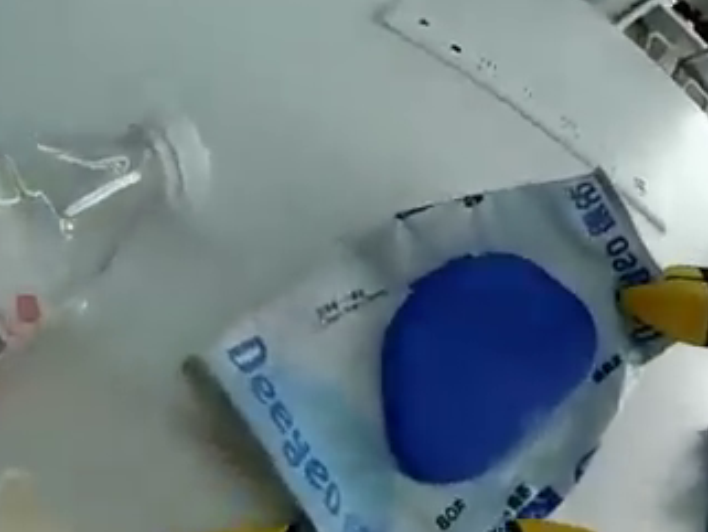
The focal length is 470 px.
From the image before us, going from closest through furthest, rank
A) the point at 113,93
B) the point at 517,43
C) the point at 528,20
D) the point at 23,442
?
1. the point at 23,442
2. the point at 113,93
3. the point at 517,43
4. the point at 528,20

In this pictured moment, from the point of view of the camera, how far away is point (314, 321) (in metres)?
0.157

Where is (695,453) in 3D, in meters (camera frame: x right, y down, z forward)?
(0.218, 0.115, 0.221)

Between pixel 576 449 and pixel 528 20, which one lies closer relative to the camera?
pixel 576 449

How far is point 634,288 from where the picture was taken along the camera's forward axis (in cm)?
19.5

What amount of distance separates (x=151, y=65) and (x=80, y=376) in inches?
6.22

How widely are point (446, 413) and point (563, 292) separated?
3.28 inches

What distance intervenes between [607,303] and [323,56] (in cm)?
20.9

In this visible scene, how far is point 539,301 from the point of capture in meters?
0.187

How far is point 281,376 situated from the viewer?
14.4cm

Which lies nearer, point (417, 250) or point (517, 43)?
point (417, 250)

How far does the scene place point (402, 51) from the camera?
297 mm

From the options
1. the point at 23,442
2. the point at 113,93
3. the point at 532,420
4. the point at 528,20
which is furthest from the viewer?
the point at 528,20

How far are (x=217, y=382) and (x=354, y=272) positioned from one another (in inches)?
2.46

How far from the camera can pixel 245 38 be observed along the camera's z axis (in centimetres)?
24.3

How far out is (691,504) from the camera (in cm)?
19.9

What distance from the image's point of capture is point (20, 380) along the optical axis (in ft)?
0.397

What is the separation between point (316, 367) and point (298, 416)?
0.70 inches

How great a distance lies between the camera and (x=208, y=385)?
0.481 feet

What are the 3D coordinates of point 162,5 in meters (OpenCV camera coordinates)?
(-0.119, -0.160, 0.235)

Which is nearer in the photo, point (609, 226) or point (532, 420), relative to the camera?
point (532, 420)

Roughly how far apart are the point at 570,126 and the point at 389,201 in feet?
0.730

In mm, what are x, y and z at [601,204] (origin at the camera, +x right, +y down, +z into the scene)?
(120, -33, 205)
